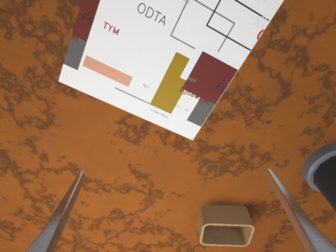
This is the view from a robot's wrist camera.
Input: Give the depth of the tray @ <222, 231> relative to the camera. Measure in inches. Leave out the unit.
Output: 17.5
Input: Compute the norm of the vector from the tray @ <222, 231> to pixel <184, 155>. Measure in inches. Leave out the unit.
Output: 7.3
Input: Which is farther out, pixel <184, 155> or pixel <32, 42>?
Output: pixel <184, 155>
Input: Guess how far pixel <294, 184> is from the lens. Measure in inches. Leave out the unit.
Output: 15.9
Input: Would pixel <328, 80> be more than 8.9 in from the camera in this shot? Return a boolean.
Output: true
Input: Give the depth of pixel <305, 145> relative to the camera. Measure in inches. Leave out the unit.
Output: 14.4
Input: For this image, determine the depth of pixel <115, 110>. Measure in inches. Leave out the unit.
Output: 13.3
